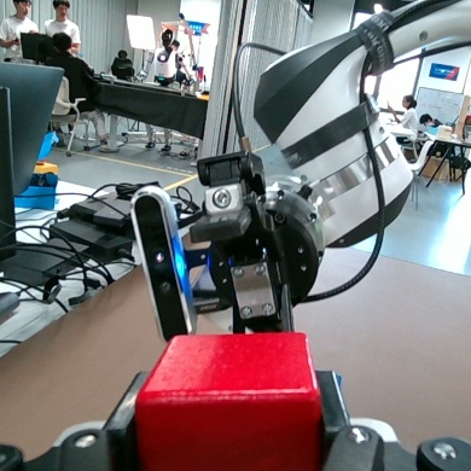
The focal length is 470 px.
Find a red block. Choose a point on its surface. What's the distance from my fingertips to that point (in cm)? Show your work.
Where the fingertips would meet: at (236, 396), depth ~ 16.4 cm
Red block: at (228, 403), depth ~ 12.5 cm
Forward = object depth - fingertip depth = 12.5 - 16.4 = -3.9 cm
Right of the fingertips ~ 0.0 cm
Down from the fingertips ~ -1.3 cm
Straight-line distance = sqrt(forward**2 + right**2 + down**2) = sqrt((-3.9)**2 + 0.0**2 + (-1.3)**2) = 4.1 cm
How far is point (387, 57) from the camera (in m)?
0.438
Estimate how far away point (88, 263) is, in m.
0.961
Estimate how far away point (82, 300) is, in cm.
82.9
